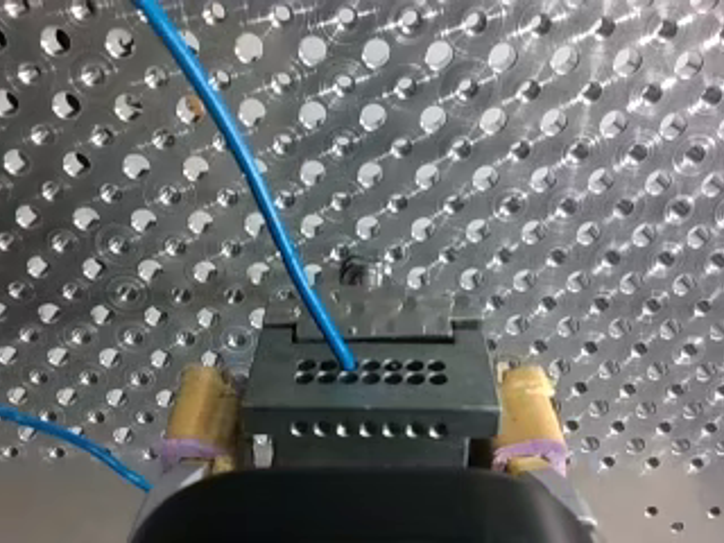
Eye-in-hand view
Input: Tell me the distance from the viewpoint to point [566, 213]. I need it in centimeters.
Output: 24.3 cm
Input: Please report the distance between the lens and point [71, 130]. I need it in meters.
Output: 0.226 m
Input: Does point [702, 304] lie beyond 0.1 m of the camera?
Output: yep
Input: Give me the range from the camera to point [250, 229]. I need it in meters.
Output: 0.242 m
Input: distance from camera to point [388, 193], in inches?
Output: 9.4 in
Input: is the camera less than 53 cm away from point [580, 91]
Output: yep
